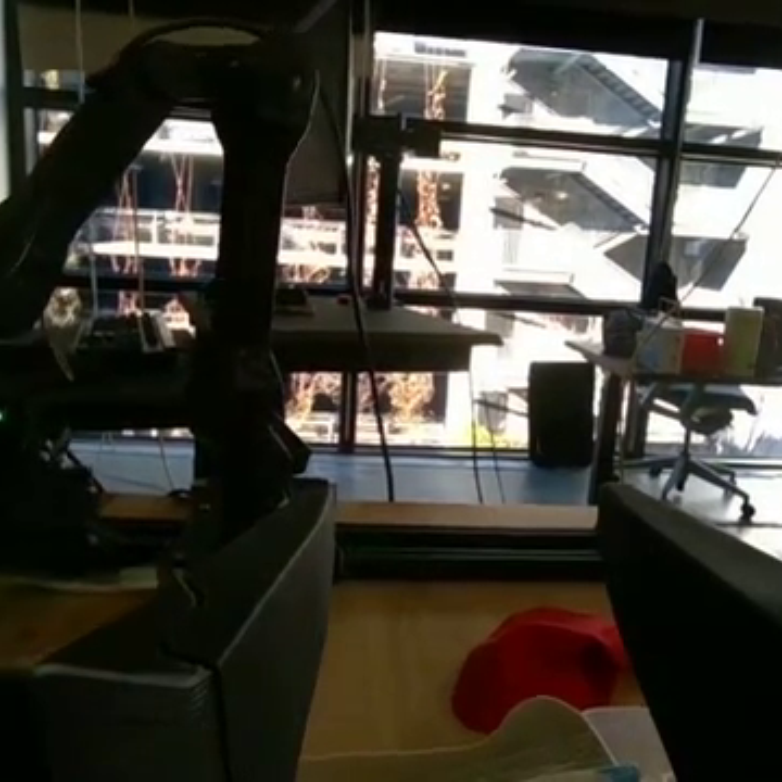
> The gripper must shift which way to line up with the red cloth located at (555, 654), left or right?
right
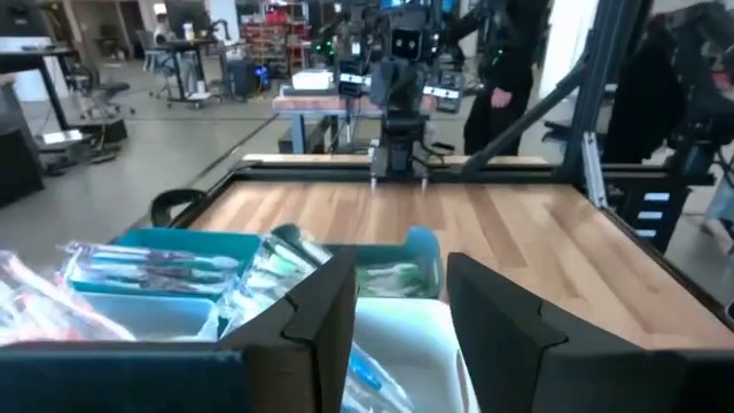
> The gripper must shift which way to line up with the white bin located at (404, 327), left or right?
right
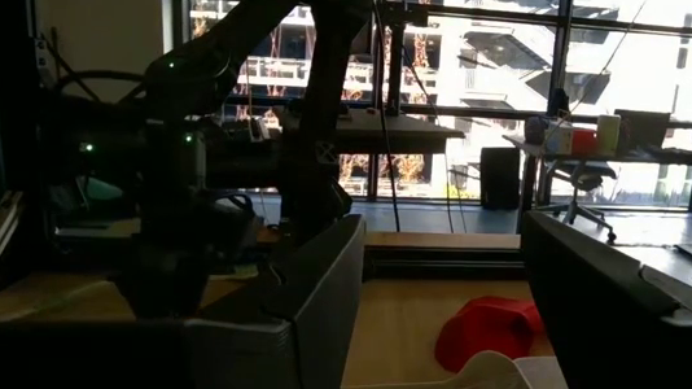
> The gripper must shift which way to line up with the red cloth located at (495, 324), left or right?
right
